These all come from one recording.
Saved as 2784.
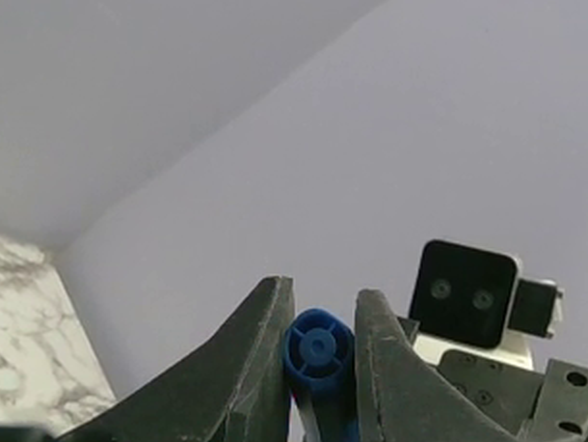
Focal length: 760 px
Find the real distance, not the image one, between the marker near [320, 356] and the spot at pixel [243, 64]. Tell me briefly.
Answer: About 33.1 in, straight-line.
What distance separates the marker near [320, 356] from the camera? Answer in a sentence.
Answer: Its depth is about 5.0 in.
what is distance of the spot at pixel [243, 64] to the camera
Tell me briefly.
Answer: Looks like 36.8 in.
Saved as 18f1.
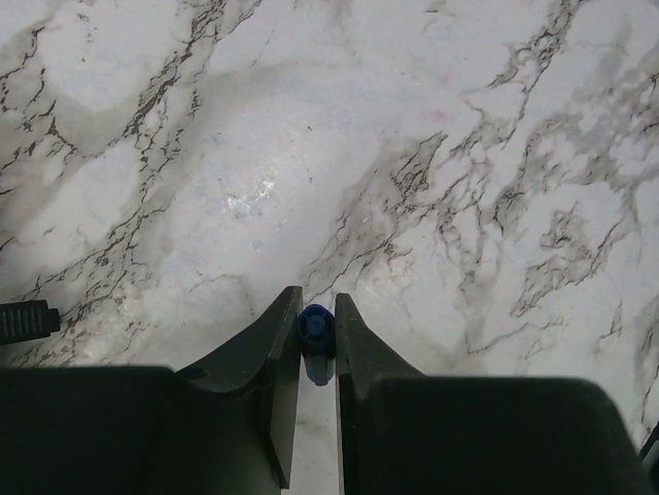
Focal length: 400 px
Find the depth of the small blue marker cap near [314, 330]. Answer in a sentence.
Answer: That's 5.0 in.
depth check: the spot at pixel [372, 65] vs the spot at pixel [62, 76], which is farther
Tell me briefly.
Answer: Probably the spot at pixel [372, 65].
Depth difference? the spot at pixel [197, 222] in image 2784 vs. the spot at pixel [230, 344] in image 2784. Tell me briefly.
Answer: Roughly 34.6 in.
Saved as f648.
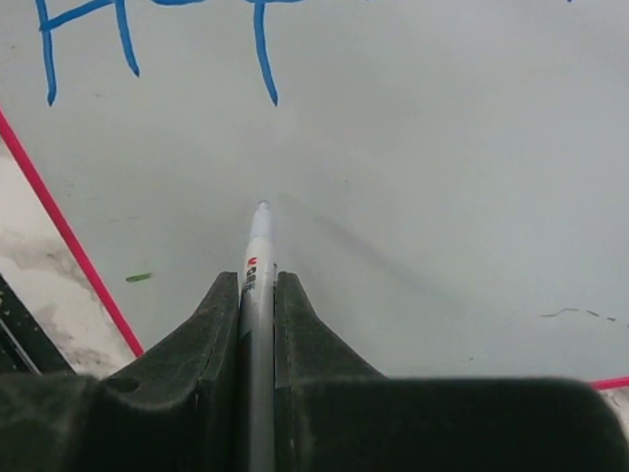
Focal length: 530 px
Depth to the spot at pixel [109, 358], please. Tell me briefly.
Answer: Somewhere near 13.7 in.
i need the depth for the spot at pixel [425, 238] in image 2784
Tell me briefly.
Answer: Somewhere near 34.3 in.
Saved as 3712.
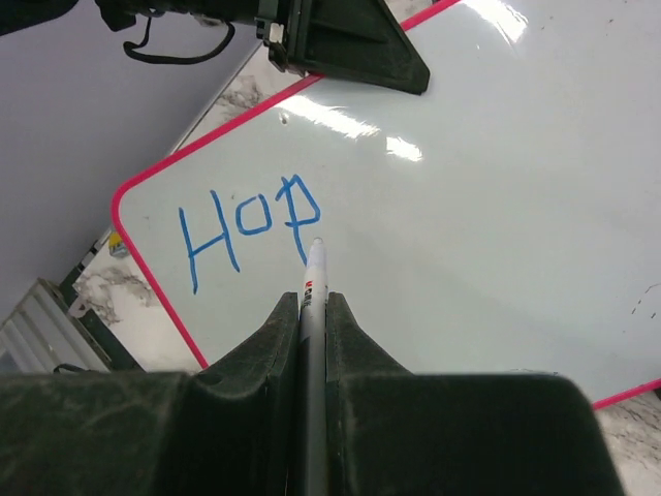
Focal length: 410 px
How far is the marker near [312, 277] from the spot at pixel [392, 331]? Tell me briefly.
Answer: approx 5.9 in
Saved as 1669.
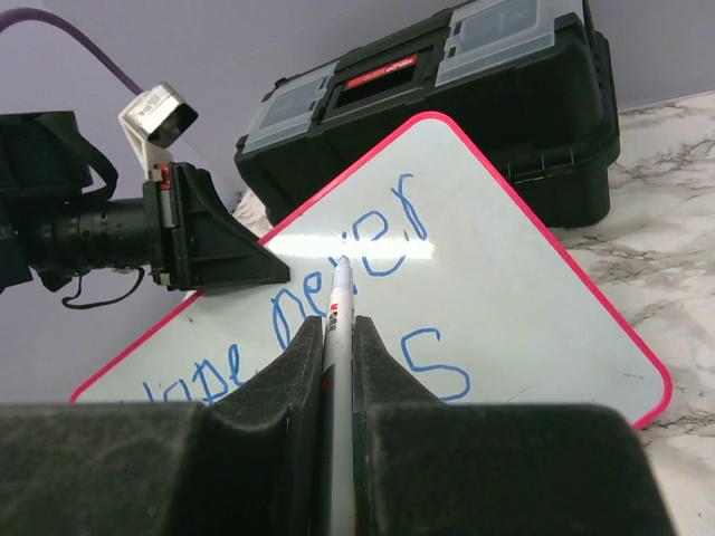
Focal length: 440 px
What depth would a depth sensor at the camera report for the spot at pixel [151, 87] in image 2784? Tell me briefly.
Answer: Roughly 34.8 in from the viewpoint.
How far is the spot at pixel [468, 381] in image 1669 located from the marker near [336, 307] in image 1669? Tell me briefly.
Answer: Approximately 8.9 in.
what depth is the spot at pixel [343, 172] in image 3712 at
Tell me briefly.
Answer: Looks like 10.7 in.
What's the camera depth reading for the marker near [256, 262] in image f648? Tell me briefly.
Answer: Approximately 5.9 in.
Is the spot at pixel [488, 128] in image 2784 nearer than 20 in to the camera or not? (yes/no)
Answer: no
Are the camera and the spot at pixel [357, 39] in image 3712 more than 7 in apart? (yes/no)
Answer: yes
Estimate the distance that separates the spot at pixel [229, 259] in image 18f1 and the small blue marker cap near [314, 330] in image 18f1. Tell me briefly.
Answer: Just about 2.6 in.
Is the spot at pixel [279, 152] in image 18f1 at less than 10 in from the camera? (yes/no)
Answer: yes
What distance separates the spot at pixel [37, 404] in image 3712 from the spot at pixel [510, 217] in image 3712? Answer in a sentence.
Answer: They're about 11.1 in apart.
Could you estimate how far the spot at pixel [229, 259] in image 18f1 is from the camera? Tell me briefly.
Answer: 6.9 in or so.
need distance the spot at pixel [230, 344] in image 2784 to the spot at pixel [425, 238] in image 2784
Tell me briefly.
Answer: Just about 30.7 in.
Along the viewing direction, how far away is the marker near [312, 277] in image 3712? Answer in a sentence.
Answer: It's 6.1 in away.
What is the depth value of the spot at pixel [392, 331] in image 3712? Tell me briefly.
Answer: 11.3 in.
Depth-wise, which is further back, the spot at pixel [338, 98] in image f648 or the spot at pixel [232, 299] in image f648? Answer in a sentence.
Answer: The spot at pixel [338, 98] in image f648 is deeper.
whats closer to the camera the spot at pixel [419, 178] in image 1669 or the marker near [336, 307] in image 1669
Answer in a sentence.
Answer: That would be the marker near [336, 307] in image 1669.
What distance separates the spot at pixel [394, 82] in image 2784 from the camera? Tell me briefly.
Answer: Approximately 37.0 in.
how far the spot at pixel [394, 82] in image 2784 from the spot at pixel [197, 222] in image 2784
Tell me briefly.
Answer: Somewhere around 12.2 in.
